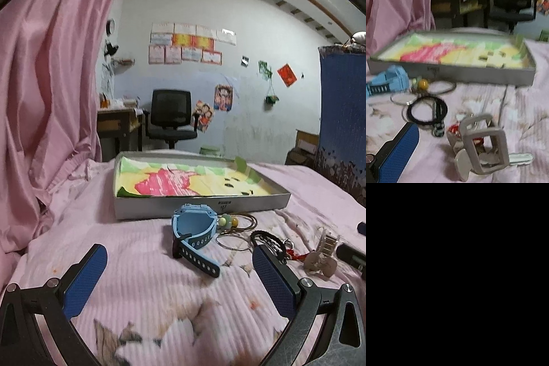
Prompt: What's the distance to the grey clip at pixel column 485, row 145 from the camera position? Tell me briefly.
Response: Approximately 17.5 cm.

Prompt: The point at column 488, row 25 closer than the point at column 461, row 119? (Y/N)
Response: N.

Prompt: what is distance of the point at column 377, row 101 to the camera
Tell me briefly.
Response: 22.0 cm or so.

Prompt: Let me know how far beyond the point at column 421, row 147 the point at column 458, row 109 sits along the viewing direction. Tell me briefly.
Response: Something like 6.0 cm.

Prompt: Is the point at column 431, row 32 or the point at column 481, row 136 the nearer one? Tell me briefly.
Response: Should be the point at column 481, row 136.

